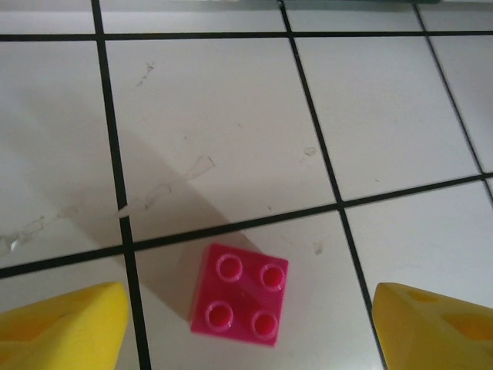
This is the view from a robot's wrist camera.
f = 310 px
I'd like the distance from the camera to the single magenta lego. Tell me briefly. Looks like 4.3 inches.
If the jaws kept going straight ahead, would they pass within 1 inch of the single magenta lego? Yes
